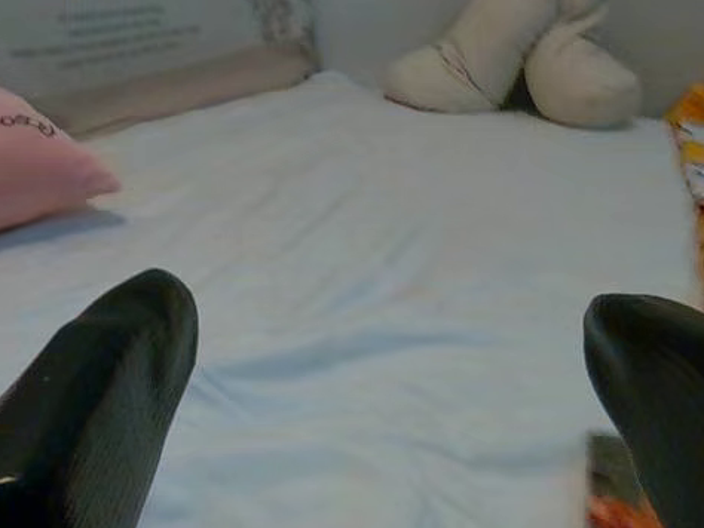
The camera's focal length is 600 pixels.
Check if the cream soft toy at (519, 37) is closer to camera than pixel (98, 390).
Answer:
No.
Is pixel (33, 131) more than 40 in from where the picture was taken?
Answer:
No.
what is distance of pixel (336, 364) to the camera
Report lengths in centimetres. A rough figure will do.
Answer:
Pixel (336, 364) sits about 42 cm away.
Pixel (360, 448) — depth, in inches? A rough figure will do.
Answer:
Approximately 14 in.
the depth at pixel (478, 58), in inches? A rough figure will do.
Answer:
The depth is 43 in.
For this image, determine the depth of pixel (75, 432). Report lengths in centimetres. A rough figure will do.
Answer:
Close to 6 cm.
